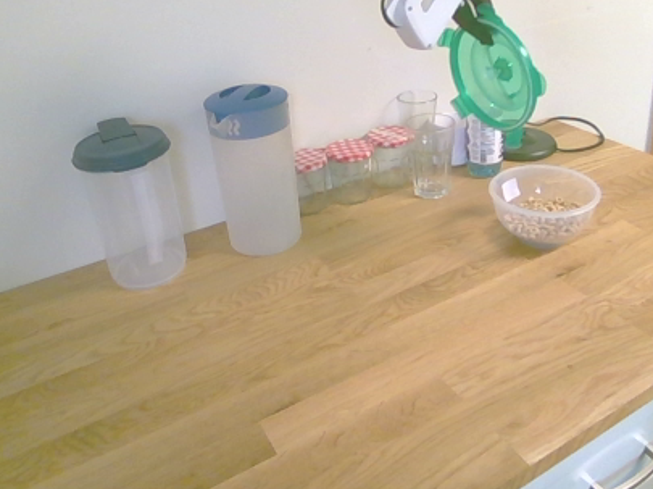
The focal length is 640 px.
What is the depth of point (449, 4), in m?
0.76
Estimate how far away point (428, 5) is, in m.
0.74
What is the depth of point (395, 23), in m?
0.73
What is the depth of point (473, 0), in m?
0.81
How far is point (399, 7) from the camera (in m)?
0.71
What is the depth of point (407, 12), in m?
0.72
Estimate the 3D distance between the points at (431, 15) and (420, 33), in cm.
2.6
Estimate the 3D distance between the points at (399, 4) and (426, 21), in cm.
4.6
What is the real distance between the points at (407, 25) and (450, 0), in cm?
7.3
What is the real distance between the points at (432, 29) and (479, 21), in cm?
9.4
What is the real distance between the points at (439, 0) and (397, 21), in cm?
5.9
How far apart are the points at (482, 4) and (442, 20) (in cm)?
8.3
